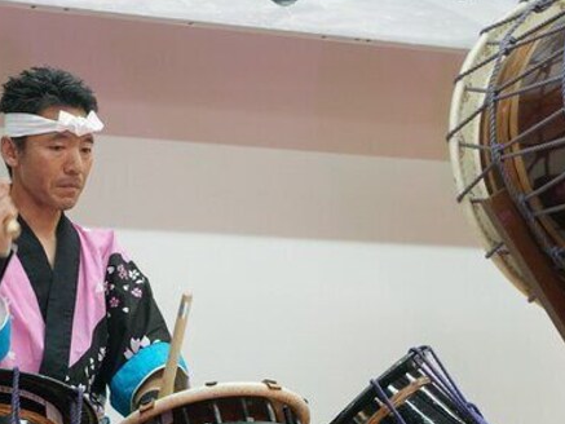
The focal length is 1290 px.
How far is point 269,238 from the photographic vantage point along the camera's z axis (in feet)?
10.3

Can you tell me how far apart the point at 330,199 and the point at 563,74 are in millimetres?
1113

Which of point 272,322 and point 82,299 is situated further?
point 272,322

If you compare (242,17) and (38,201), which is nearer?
(38,201)

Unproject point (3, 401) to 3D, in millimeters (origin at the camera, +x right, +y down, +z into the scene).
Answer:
(-353, 240, 1604)

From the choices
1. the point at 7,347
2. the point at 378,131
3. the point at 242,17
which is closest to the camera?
the point at 7,347

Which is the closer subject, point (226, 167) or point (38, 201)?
point (38, 201)

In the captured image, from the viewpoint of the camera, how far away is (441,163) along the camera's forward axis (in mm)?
3398

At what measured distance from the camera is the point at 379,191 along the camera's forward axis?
3.30m

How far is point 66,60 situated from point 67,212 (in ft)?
1.23

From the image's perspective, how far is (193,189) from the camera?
310 cm

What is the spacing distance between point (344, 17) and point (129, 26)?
545 millimetres

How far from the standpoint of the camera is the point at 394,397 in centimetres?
212

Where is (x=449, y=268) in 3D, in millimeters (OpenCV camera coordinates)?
(425, 144, 3328)

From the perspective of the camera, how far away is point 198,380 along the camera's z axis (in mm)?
3024

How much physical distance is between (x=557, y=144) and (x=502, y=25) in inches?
15.4

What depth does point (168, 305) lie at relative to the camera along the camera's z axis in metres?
3.00

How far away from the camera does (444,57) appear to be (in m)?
3.42

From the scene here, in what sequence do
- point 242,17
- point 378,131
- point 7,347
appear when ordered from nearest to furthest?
point 7,347 → point 242,17 → point 378,131

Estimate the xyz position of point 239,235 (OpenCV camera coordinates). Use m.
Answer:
(-0.10, 0.06, 3.12)

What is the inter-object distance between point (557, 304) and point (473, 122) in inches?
14.8

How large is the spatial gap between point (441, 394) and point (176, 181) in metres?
1.13

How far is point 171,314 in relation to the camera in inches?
118
